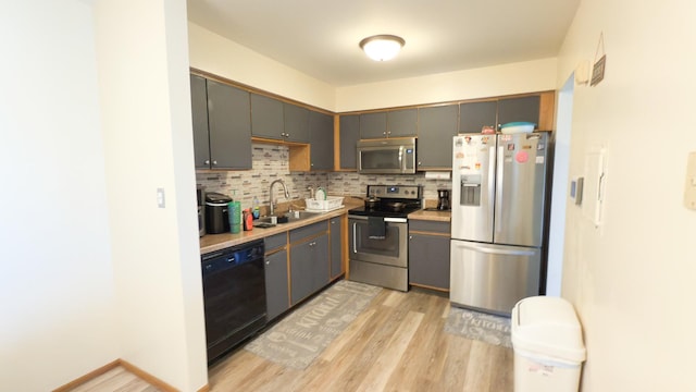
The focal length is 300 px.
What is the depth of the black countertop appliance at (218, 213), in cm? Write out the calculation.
Edge pixels: (218, 192), (217, 234)
Actual size ≈ 32.4 cm
Size in the image = sqrt((218 - 217)^2 + (234 - 192)^2) = 42 px
Distance from the camera = focal length * actual size / size in the image = 300 * 32.4 / 42 = 231.4 cm
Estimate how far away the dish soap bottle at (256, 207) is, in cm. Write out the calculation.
Edge pixels: (255, 196), (256, 219)
Actual size ≈ 24.1 cm
Size in the image = sqrt((256 - 255)^2 + (219 - 196)^2) = 23 px
Distance from the camera = focal length * actual size / size in the image = 300 * 24.1 / 23 = 314.3 cm
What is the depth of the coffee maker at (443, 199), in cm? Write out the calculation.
Edge pixels: (443, 188), (443, 210)
Actual size ≈ 26.0 cm
Size in the image = 210 - 188 = 22 px
Distance from the camera = focal length * actual size / size in the image = 300 * 26.0 / 22 = 354.5 cm
